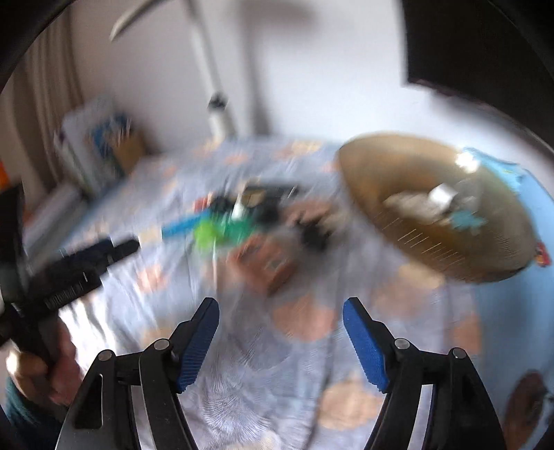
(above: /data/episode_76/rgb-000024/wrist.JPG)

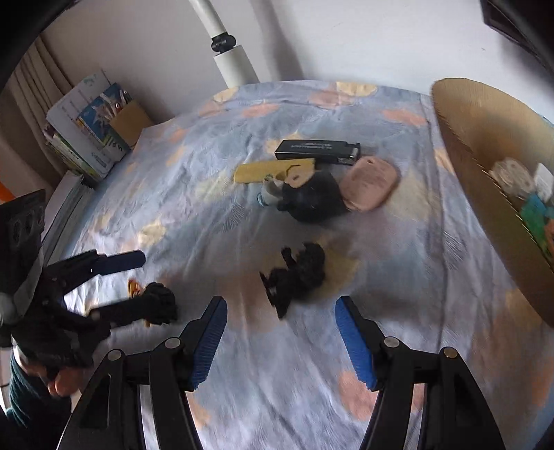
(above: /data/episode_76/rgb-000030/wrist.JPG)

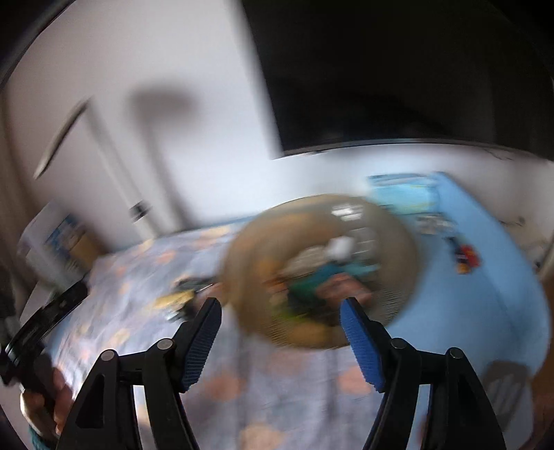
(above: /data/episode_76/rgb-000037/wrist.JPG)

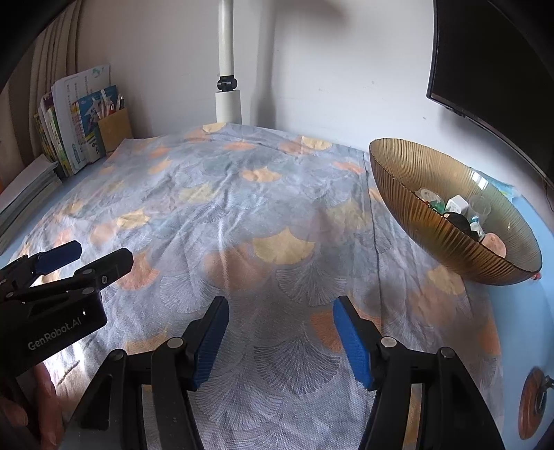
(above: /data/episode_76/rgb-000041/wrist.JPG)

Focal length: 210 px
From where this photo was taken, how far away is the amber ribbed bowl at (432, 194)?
From the lens, the amber ribbed bowl at (432, 194) is about 258 millimeters away.
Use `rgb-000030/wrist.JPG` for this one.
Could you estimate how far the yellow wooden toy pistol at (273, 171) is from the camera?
From where the picture was taken, the yellow wooden toy pistol at (273, 171) is about 186 millimeters away.
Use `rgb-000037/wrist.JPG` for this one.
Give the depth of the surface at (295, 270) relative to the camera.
Relative to the camera, the surface at (295, 270) sits at a depth of 337 millimeters.
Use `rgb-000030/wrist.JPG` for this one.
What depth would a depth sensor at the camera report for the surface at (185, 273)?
From the look of it, the surface at (185, 273) is 174 millimeters from the camera.
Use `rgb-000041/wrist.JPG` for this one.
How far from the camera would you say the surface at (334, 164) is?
Seen from the camera, the surface at (334, 164) lies at a depth of 323 millimeters.
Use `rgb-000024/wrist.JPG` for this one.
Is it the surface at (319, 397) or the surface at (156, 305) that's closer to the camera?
Of the two, the surface at (319, 397) and the surface at (156, 305), the one nearest the camera is the surface at (319, 397).
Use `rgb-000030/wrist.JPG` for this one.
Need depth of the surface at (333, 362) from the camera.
The scene depth at the surface at (333, 362) is 108 millimeters.
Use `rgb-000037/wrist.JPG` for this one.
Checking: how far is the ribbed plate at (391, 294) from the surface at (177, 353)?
The actual distance between the ribbed plate at (391, 294) and the surface at (177, 353) is close to 233 millimeters.
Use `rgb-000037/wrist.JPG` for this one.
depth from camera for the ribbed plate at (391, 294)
The camera is separated from the ribbed plate at (391, 294) by 222 millimeters.
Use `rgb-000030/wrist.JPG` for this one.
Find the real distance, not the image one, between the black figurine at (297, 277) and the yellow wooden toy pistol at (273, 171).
From the black figurine at (297, 277) to the yellow wooden toy pistol at (273, 171) it is 105 millimeters.
